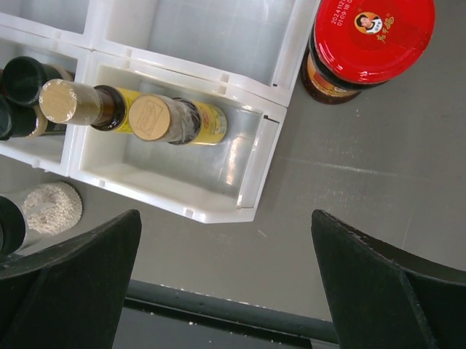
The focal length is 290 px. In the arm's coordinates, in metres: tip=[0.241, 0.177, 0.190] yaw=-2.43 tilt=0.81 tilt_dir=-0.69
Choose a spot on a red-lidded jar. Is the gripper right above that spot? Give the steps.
Red-lidded jar: at (375, 37)
Going straight down, the gripper lands at: (251, 186)
Error right in the picture ≈ 0.081 m
Error up in the picture ≈ 0.100 m
Picture right, in the arm's axes = (cos(yaw), sin(yaw)) = (cos(-2.43), sin(-2.43)) = (-0.757, -0.653)
Picture up, in the arm's axes = (-sin(yaw), cos(yaw)) = (0.653, -0.757)
Move = error right × picture right + error up × picture up = 0.081 × (-0.757, -0.653) + 0.100 × (0.653, -0.757) = (0.004, -0.129) m
New position = tip + move = (0.241, 0.177) + (0.004, -0.129) = (0.245, 0.048) m
Length of the move = √(0.004² + (-0.129)²) = 0.129 m
Lined up (within 0.02 m)? 0.129 ≥ 0.02, so no
